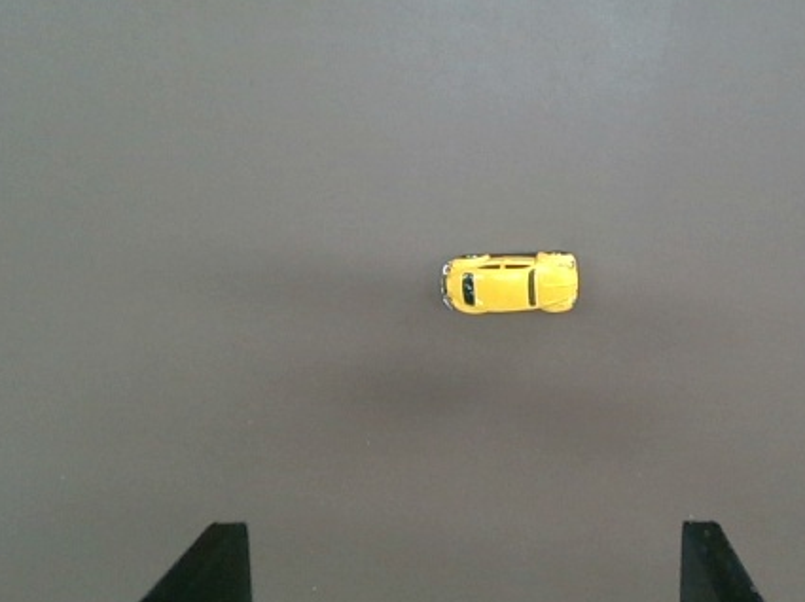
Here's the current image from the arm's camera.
Viewed through the wrist-mounted camera, the yellow beetle car is displaced vertically from the gripper's boresight by 1.0cm up.
I need to move sideways to line up with the yellow beetle car, and the move is 0.7cm to the right.
Measured along the approach axis, the fingertips are short of the yellow beetle car by 41.0cm.
